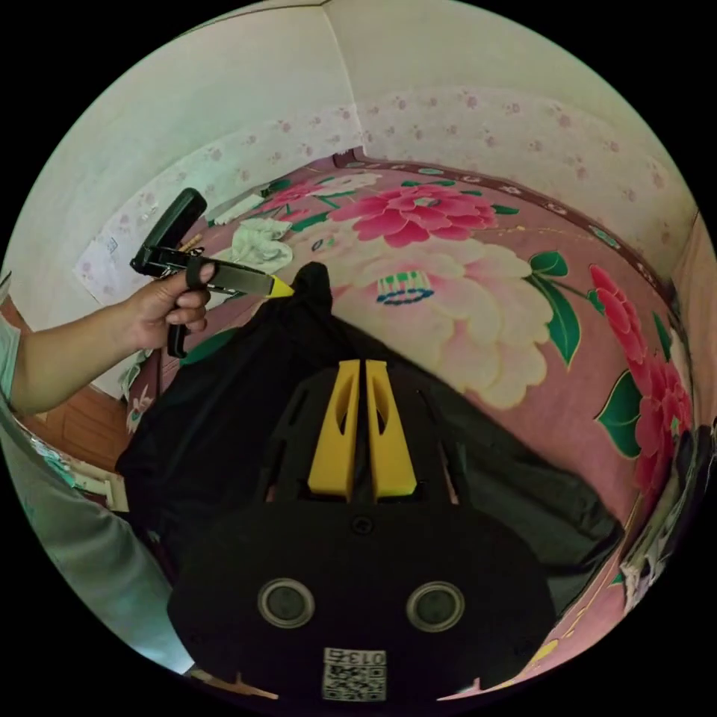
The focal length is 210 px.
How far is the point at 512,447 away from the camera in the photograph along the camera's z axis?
231mm

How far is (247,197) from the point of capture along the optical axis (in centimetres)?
127.3

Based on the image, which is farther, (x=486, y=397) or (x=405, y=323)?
(x=405, y=323)

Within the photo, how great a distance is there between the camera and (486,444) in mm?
240

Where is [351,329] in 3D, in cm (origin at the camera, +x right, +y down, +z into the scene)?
(-1.8, -6.0, 37.3)

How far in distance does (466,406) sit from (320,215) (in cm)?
87.2

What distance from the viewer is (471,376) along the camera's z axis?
296mm

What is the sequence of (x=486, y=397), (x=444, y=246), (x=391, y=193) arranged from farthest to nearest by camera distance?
(x=391, y=193)
(x=444, y=246)
(x=486, y=397)

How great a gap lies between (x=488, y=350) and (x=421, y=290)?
182 millimetres

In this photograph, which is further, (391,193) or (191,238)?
(191,238)

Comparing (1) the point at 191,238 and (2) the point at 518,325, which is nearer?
(2) the point at 518,325

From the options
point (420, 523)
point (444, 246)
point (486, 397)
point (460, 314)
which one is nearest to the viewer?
point (420, 523)

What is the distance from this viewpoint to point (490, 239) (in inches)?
19.10

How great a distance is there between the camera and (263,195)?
1.329 m

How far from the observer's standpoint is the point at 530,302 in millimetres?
347

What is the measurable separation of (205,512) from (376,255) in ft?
2.171

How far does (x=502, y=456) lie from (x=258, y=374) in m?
0.412

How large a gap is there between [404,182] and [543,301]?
102.3 centimetres

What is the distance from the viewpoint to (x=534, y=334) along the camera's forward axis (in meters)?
0.310

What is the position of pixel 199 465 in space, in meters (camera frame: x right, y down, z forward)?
(-0.291, 0.184, 0.281)

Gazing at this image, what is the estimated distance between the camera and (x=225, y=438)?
30.2 cm

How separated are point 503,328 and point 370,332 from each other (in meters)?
0.249

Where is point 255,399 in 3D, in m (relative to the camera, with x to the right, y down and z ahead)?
(-0.184, 0.063, 0.332)
